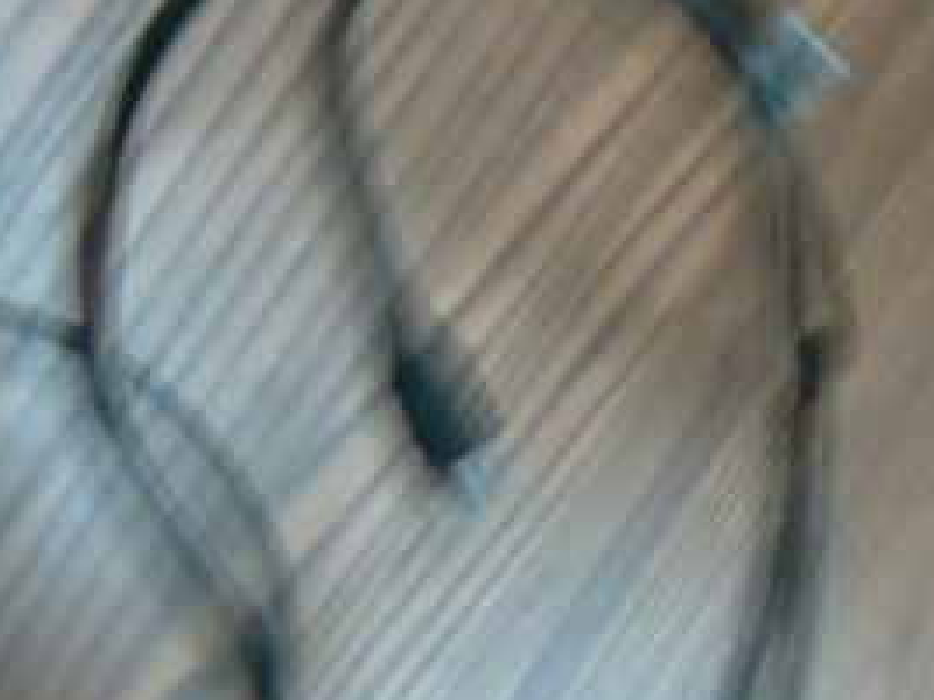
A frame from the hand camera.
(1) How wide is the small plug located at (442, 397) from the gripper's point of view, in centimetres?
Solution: approx. 2.0 centimetres
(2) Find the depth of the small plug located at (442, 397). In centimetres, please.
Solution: approx. 25.1 centimetres
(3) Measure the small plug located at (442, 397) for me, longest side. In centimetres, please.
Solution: approx. 3.6 centimetres
